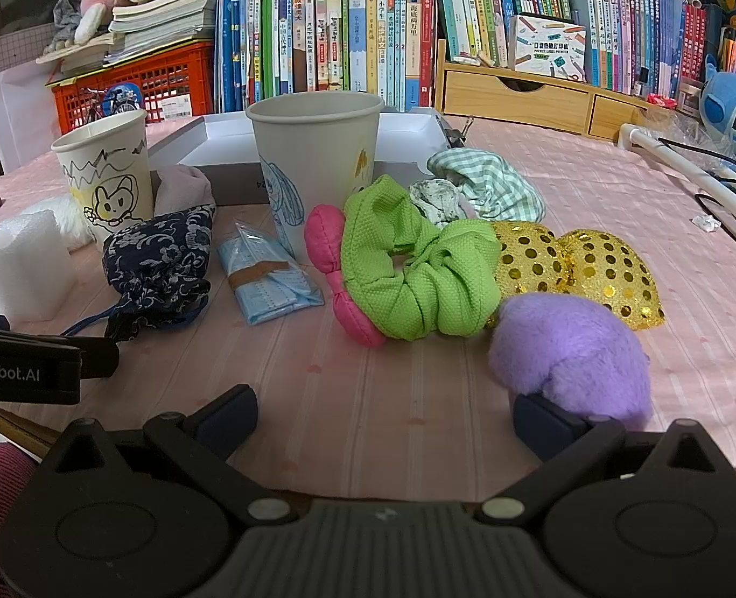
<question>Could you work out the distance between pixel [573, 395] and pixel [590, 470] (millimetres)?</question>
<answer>62 millimetres</answer>
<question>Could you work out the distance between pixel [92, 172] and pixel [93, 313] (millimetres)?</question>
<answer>92 millimetres</answer>
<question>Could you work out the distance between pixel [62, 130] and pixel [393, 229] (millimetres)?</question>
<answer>833 millimetres</answer>
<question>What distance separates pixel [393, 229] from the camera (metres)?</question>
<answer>0.17 metres</answer>
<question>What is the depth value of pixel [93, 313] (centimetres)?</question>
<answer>20 centimetres</answer>
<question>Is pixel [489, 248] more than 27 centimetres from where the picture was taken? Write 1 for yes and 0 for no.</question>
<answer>0</answer>
